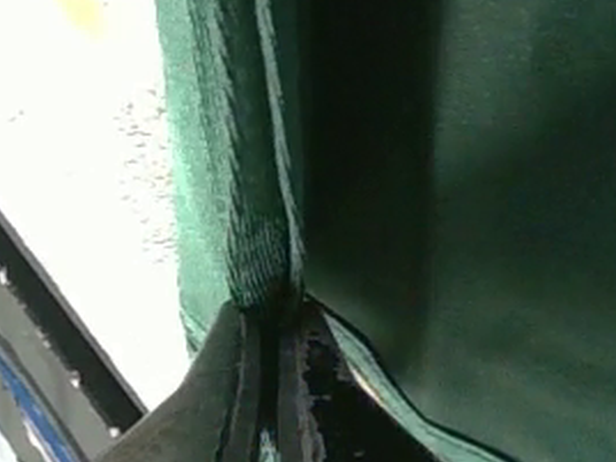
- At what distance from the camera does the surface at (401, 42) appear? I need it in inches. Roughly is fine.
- about 5 inches
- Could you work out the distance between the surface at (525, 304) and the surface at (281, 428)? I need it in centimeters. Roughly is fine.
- about 5 centimeters
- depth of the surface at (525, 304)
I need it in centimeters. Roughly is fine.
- about 14 centimeters
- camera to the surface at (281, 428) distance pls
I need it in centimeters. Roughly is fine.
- about 10 centimeters
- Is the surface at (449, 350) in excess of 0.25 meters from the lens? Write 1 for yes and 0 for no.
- 0
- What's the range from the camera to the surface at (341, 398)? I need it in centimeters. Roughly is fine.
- about 10 centimeters
